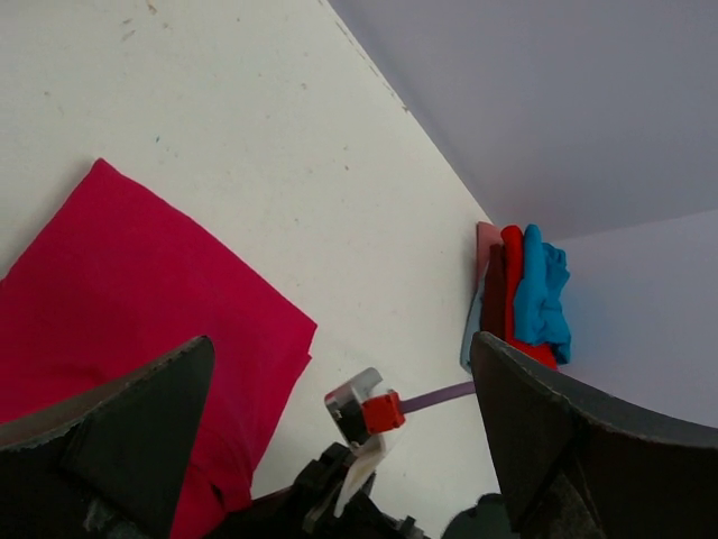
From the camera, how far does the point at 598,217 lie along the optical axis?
2.889 feet

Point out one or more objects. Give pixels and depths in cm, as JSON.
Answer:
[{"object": "shirt", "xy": [136, 291], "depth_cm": 32.2}]

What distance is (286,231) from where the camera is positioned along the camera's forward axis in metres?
0.45

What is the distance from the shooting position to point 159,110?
36.1 cm

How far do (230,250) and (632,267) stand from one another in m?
0.81

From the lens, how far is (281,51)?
19.31 inches

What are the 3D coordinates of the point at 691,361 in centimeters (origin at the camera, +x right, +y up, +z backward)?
(55.0, -14.8, -73.0)

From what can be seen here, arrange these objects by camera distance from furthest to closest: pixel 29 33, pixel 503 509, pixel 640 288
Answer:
1. pixel 640 288
2. pixel 29 33
3. pixel 503 509

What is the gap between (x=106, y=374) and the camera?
0.968ft

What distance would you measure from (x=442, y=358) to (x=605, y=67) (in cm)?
47.9

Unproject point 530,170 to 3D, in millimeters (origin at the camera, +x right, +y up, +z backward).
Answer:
(303, 191, -806)

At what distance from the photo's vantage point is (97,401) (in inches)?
3.63

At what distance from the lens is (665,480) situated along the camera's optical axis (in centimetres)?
5.6

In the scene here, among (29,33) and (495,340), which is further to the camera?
(29,33)

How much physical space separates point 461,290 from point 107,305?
565 millimetres

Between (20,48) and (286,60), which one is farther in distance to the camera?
(286,60)

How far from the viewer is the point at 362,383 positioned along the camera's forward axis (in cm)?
25.1

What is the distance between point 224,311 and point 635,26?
61.7 cm
